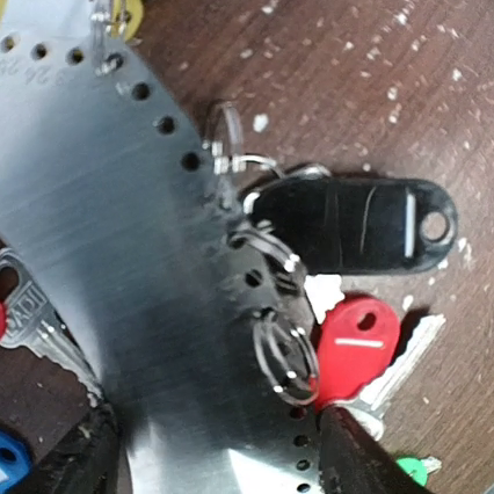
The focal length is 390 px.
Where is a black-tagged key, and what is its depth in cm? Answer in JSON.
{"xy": [355, 227], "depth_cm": 8.4}
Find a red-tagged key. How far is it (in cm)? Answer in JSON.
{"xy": [355, 343], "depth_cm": 9.2}
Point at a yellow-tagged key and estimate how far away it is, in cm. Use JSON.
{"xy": [42, 1], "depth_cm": 7.9}
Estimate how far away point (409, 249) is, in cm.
8.3
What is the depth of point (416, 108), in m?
0.089
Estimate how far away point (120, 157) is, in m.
0.079
